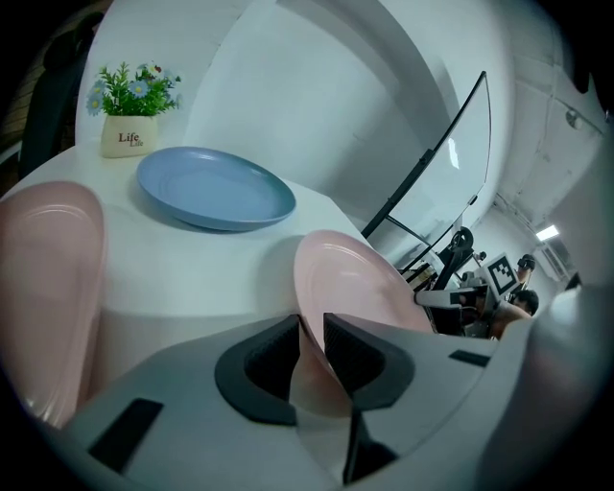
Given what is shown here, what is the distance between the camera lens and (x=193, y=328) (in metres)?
0.079

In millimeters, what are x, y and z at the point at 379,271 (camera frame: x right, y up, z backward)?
(120, -47, -232)

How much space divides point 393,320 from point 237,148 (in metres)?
0.666

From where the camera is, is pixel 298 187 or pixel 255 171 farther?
pixel 298 187

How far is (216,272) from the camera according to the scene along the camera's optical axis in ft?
0.397

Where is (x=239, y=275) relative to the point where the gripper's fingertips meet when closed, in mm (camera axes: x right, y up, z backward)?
(-76, 23, -23)

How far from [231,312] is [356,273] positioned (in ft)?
0.556

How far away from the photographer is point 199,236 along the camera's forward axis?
0.446 feet

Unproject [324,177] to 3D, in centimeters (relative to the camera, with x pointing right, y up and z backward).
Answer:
(7.8, 32.9, -67.9)

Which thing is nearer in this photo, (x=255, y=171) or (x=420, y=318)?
(x=420, y=318)

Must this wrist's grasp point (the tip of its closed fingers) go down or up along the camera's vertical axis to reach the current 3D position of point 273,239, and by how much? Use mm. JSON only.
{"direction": "up", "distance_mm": 61}

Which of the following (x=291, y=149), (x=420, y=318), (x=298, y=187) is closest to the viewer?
(x=420, y=318)

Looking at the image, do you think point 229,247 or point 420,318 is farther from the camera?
point 420,318

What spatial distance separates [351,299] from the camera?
0.170 metres

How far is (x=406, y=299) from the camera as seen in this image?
0.205 m

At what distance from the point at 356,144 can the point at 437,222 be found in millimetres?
846

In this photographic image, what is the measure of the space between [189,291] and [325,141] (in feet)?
2.235

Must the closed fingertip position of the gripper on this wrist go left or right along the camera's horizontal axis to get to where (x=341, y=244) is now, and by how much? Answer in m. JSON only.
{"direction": "right", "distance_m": 0.040}

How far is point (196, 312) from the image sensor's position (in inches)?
3.48

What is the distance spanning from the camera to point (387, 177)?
0.802 metres

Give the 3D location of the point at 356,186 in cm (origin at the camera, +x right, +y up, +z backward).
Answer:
(27.1, 33.2, -77.8)

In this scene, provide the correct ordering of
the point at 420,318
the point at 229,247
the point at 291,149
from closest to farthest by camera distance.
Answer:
the point at 229,247
the point at 420,318
the point at 291,149

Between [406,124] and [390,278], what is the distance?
88.3 centimetres

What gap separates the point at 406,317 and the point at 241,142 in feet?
2.232

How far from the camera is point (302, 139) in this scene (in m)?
0.513

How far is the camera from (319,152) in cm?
57.7

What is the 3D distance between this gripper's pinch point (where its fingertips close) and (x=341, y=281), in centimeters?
8.0
